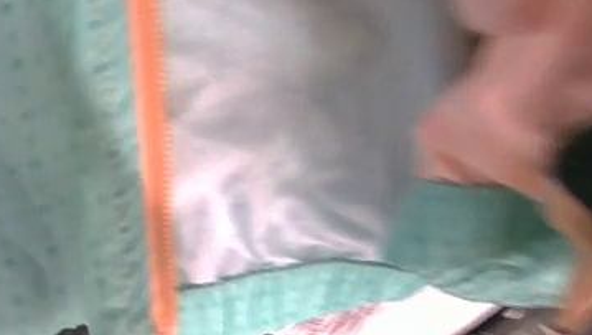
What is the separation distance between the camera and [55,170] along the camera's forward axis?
13.8 centimetres

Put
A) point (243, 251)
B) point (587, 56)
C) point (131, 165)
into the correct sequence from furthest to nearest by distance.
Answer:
point (243, 251)
point (131, 165)
point (587, 56)

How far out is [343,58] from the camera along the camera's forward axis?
17.9 centimetres

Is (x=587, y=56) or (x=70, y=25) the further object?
(x=70, y=25)

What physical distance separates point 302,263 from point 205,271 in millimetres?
30

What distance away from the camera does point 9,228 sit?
13.5 centimetres

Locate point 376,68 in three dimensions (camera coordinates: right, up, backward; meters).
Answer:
(0.019, 0.023, -0.183)

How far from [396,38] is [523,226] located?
0.053 meters

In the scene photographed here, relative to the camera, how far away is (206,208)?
17.4 cm

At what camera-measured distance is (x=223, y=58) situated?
0.542 feet

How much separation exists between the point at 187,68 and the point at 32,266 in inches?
2.20

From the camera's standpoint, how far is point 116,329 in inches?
6.41

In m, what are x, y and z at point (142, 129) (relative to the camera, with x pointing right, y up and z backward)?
(-0.035, 0.009, -0.159)

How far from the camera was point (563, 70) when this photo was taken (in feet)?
0.399

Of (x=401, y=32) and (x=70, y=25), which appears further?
(x=401, y=32)

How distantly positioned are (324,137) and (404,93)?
2.2 cm

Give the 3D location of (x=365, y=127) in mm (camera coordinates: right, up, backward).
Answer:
(17, 9, -189)

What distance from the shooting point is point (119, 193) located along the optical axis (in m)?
0.158

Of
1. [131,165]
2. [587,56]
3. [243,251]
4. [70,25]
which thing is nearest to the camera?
[587,56]

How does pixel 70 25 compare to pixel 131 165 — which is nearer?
pixel 70 25

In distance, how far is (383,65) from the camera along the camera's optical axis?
0.183 meters

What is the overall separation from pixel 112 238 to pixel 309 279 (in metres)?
0.063

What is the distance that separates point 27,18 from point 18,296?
0.057m
